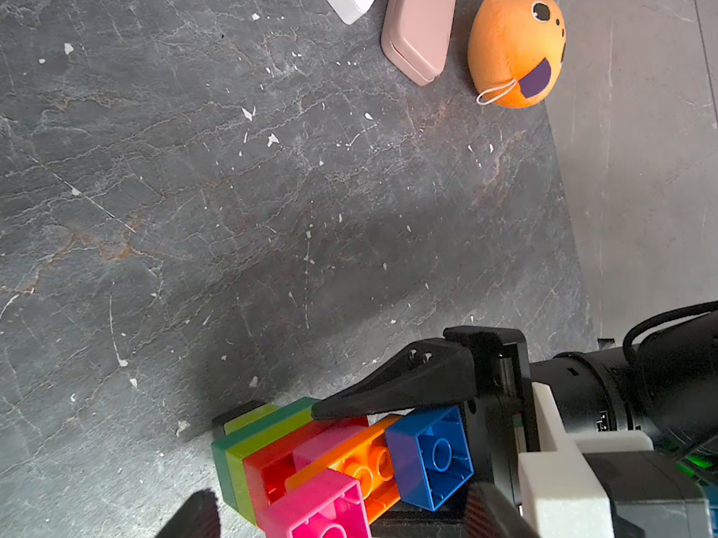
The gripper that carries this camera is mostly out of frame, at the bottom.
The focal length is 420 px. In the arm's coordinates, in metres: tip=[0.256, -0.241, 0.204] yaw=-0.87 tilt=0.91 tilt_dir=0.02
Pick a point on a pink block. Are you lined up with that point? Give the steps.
Pink block: pixel (329, 478)
Where the gripper would land if it went straight down: (136, 428)
Offset right in the image ≈ 0.035 m
Offset up in the image ≈ -0.006 m
Image right, in the arm's axes = (cos(yaw), sin(yaw)) = (cos(-0.87), sin(-0.87)) = (0.645, -0.764)
Image up, in the arm's axes = (-sin(yaw), cos(yaw)) = (0.764, 0.645)
Move = offset right × image right + offset up × image up = 0.035 × (0.645, -0.764) + (-0.006) × (0.764, 0.645) = (0.018, -0.031) m
New position = tip + move = (0.256, -0.241) + (0.018, -0.031) = (0.274, -0.272) m
Distance to move = √(0.018² + (-0.031)²) = 0.036 m
Lined up (within 0.02 m)? 0.036 ≥ 0.02, so no
